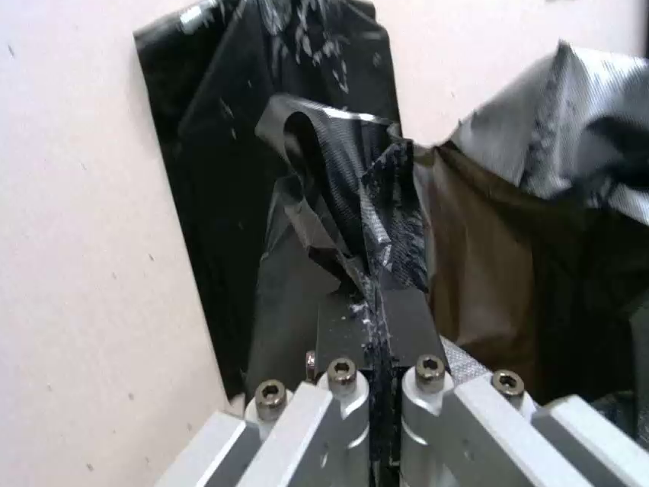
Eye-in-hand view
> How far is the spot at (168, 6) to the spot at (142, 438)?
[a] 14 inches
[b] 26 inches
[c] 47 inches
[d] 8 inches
a
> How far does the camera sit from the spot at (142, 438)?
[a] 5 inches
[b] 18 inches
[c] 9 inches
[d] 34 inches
b
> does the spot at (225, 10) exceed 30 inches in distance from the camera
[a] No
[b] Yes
a
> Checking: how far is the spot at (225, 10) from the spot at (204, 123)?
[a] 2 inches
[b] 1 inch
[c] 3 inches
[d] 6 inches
c
